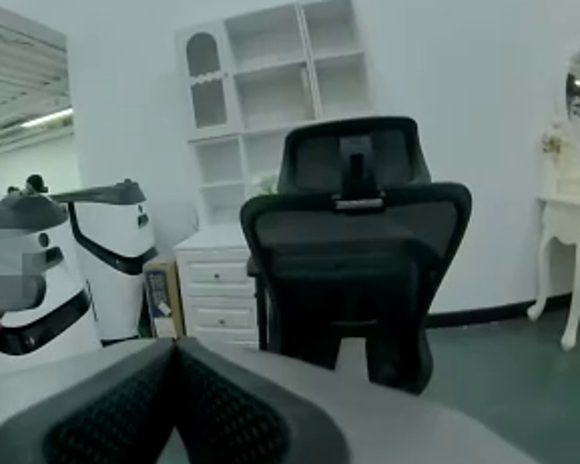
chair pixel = (352,260)
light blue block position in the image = not found
